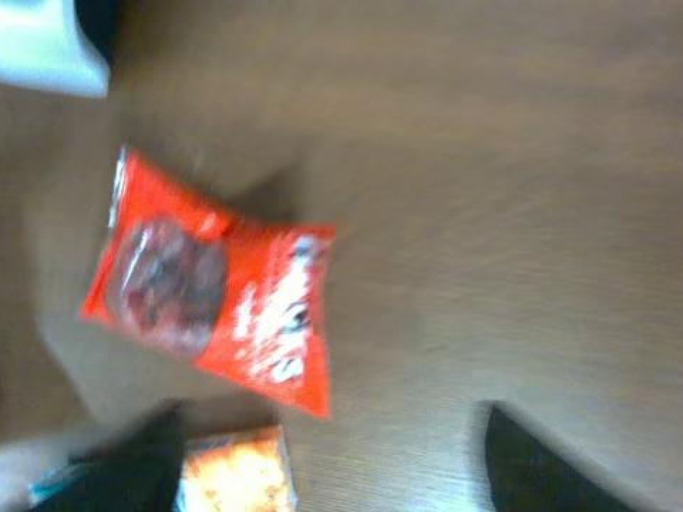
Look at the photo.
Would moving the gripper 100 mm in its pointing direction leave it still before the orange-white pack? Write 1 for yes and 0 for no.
1
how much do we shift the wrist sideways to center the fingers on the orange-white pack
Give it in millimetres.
Around 71 mm to the left.
